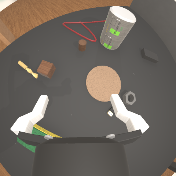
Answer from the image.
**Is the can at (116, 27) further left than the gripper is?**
no

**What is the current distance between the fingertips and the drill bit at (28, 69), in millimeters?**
The fingertips are 194 mm from the drill bit at (28, 69).

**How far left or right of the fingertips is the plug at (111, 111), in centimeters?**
7.9 cm to the right, roughly.

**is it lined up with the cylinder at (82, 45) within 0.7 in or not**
no

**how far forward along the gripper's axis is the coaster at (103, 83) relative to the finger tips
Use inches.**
Close to 4.2 in.

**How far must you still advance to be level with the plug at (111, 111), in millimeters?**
53 mm or so.

